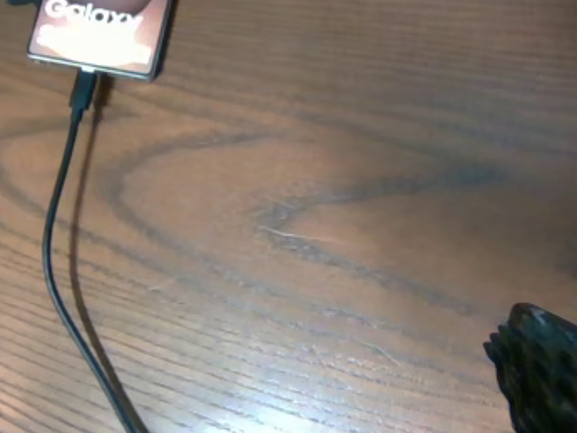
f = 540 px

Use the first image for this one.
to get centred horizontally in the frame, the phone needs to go right.
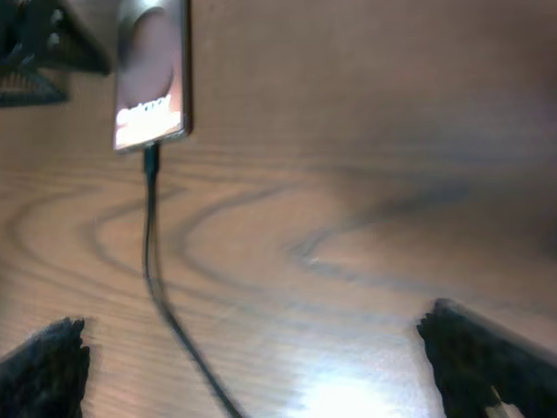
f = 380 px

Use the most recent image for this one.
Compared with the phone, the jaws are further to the right in the image.
